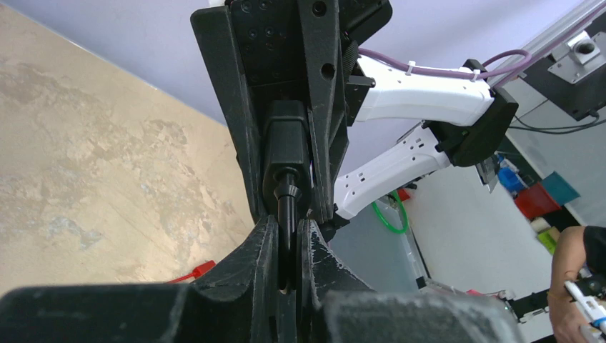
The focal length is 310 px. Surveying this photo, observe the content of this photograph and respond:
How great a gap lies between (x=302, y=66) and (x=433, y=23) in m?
0.56

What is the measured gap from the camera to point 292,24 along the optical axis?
6.83 inches

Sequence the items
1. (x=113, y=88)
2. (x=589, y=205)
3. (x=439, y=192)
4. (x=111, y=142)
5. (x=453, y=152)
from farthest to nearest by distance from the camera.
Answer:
1. (x=439, y=192)
2. (x=589, y=205)
3. (x=113, y=88)
4. (x=111, y=142)
5. (x=453, y=152)

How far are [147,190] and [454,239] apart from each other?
2.62m

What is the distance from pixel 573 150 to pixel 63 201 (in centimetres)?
308.6

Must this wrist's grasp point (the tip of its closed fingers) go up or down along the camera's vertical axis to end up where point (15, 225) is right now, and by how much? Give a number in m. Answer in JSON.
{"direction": "down", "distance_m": 0.034}

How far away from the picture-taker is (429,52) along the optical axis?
26.25 inches

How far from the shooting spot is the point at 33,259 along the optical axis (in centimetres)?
33.4

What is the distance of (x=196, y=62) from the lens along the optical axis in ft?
2.12

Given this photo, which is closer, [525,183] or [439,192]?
[525,183]

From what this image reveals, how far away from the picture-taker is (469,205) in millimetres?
2598

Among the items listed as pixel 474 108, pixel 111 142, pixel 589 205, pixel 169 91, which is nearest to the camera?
pixel 474 108

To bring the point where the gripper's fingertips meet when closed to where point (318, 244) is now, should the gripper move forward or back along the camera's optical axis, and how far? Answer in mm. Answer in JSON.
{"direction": "back", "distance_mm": 44}

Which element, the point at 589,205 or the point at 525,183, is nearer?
the point at 589,205

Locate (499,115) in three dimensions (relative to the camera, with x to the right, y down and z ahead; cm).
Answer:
(24.4, -7.3, 38.8)

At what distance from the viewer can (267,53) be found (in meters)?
0.18

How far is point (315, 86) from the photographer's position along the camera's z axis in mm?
173

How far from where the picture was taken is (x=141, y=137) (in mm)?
529

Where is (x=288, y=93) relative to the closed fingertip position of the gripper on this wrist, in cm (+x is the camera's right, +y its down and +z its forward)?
(-0.4, -7.4, 4.3)

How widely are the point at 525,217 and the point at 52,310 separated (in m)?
2.85

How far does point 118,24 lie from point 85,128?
9.62 inches

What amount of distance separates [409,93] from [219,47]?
0.787ft

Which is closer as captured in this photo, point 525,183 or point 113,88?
point 113,88

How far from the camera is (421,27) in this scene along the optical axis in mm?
627

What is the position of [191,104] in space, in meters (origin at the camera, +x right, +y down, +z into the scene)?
(-0.269, -0.158, 0.713)

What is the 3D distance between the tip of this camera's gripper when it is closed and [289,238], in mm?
39

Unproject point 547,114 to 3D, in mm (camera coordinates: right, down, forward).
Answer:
(1921, -463, 2433)
